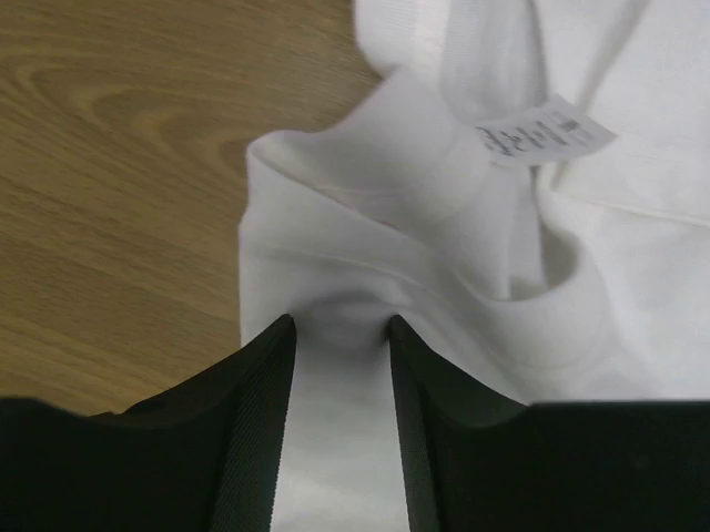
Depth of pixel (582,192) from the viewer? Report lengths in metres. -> about 0.133 m
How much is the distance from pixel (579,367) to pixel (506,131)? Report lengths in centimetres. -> about 8.3 cm
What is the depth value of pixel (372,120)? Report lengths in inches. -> about 5.2 in
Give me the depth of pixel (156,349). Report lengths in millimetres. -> about 166 mm
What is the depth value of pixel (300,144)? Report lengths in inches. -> about 5.4 in
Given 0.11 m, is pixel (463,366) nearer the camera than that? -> no
